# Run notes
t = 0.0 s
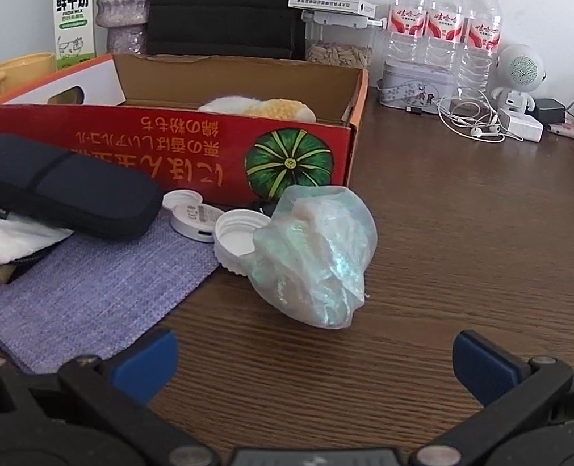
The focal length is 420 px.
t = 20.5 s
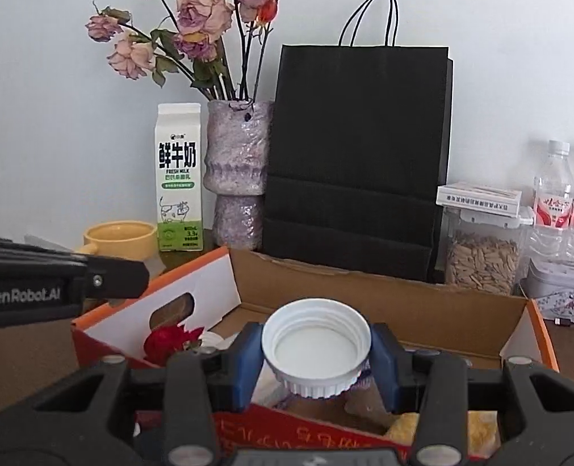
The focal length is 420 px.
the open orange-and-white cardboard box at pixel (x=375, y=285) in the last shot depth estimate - 40.3 centimeters
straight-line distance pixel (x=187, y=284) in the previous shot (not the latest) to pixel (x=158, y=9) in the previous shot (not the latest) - 57.4 centimeters
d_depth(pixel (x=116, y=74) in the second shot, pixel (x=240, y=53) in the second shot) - 21.4 centimeters
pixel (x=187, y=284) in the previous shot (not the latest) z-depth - 22.1 centimeters
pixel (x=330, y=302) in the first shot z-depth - 18.0 centimeters
